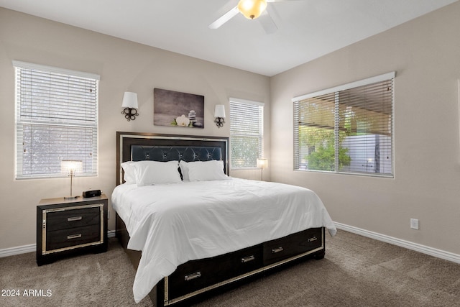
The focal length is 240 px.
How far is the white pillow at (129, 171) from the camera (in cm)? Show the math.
Opposite edges: (128, 161), (129, 183)
Actual size ≈ 31.7 cm
Apparent size = √((129 - 128)² + (183 - 161)²) = 22 px
Distance from the camera = focal length · actual size / apparent size = 240 · 31.7 / 22 = 345.8 cm
